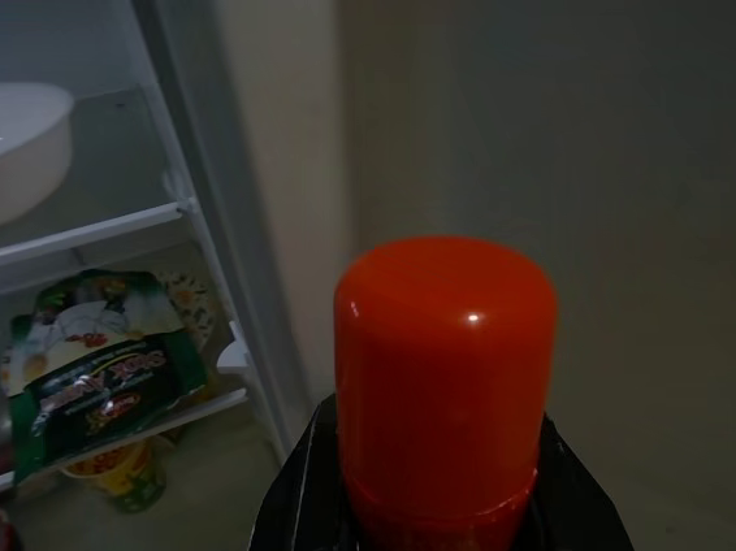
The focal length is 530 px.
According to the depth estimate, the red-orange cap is 0.056 metres from the camera.
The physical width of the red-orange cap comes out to 0.025 metres.
